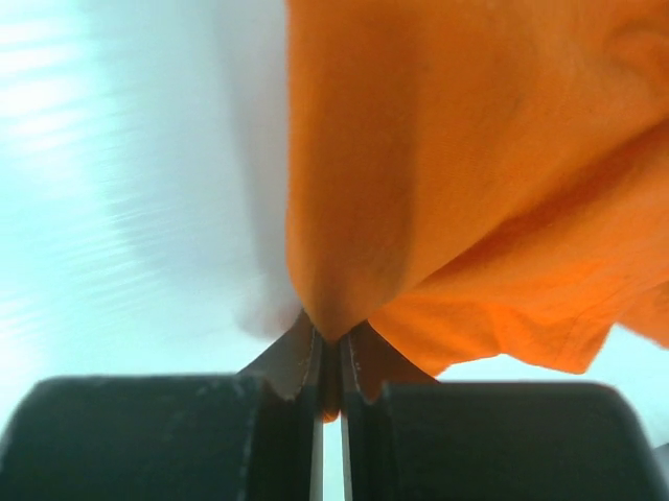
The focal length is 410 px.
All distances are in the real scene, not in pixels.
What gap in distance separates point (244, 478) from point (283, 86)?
103 mm

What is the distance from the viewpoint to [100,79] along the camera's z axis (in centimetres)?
9.9

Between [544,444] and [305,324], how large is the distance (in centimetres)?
8.5

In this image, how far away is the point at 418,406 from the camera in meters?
0.032

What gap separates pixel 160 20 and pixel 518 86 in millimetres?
104

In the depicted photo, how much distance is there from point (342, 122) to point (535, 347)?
6.80 inches

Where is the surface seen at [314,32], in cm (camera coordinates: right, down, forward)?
(-0.6, -5.7, 10.4)

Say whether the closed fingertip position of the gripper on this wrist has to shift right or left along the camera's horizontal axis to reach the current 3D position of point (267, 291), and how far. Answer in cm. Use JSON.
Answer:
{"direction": "left", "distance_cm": 2.5}

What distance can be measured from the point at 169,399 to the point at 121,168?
100 millimetres

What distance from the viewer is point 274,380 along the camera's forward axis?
75 millimetres

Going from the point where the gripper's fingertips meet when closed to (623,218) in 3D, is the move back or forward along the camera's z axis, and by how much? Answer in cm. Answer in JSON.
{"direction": "forward", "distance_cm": 2.4}

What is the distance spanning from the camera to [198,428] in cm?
3.1

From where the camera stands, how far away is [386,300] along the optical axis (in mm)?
150

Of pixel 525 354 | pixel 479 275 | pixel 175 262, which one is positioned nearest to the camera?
pixel 175 262

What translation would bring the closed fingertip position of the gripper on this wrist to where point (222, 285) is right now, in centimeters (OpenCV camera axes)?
(-4.1, -0.7, 0.1)

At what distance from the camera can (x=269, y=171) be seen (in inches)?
5.01

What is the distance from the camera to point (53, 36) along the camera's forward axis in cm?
9.1

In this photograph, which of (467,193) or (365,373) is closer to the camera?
(365,373)

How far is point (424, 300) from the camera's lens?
0.171 metres

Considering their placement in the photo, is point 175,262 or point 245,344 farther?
point 245,344

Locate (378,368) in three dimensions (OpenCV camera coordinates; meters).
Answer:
(0.009, 0.022, 0.081)

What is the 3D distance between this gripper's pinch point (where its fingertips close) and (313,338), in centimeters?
4.9

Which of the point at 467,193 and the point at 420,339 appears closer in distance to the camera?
the point at 467,193

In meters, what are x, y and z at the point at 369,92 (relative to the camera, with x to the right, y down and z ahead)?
(0.010, -0.047, 0.117)

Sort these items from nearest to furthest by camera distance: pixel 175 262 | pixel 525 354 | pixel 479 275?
pixel 175 262, pixel 479 275, pixel 525 354

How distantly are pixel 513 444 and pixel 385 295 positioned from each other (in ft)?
0.385

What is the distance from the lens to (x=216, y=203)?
5.07 inches
